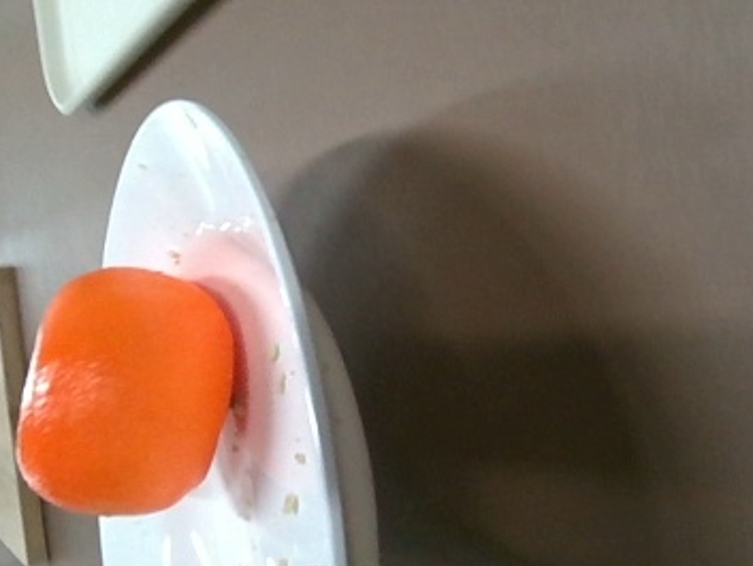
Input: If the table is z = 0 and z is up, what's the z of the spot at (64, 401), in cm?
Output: 8.0 cm
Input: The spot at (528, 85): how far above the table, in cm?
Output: 0.0 cm
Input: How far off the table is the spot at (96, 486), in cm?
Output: 7.4 cm
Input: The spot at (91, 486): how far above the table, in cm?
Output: 7.5 cm
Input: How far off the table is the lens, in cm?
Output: 14.2 cm
